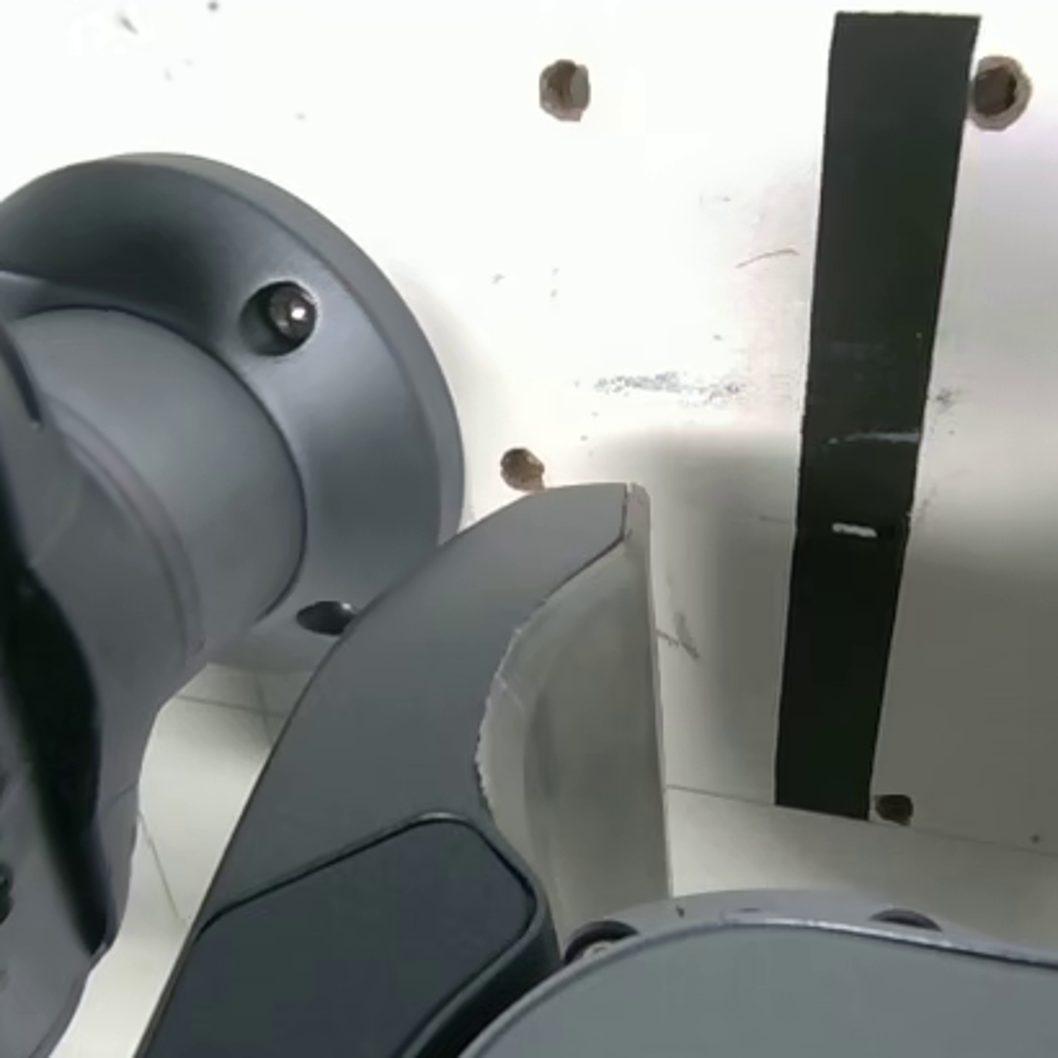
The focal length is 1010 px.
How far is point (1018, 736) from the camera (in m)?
0.195
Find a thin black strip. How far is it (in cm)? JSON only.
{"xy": [899, 70], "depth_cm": 14.4}
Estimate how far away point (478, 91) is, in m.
0.160
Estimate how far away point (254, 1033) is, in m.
0.063
